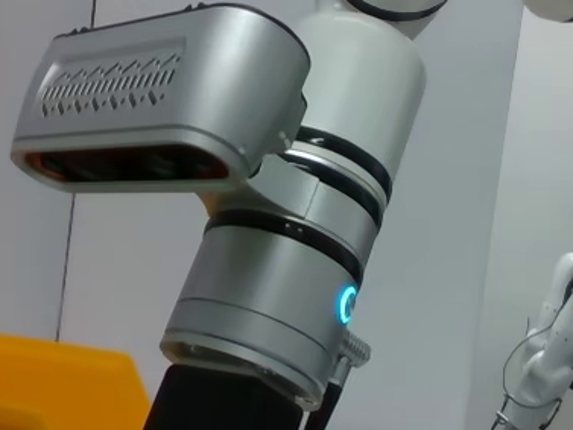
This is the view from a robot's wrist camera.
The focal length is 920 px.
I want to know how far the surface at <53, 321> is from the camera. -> 35.3 inches
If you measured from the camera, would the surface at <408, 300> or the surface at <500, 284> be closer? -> the surface at <408, 300>
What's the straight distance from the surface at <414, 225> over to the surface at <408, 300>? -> 2.7 inches
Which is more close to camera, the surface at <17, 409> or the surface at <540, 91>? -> the surface at <17, 409>
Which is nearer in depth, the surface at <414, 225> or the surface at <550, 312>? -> the surface at <414, 225>
